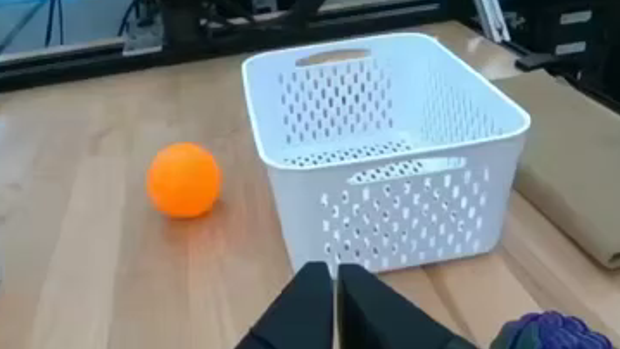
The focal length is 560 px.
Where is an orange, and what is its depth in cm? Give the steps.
Position in the image: (183, 173)
Opposite edges: (147, 180), (221, 180)
Size in pixels = 221 - 147 = 74 px
Real size: about 5.2 cm
Depth = focal length * real size / size in pixels = 560 * 5.2 / 74 = 39.4 cm
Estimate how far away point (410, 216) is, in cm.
30.8
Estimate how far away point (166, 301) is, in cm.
33.8
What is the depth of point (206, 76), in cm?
65.3
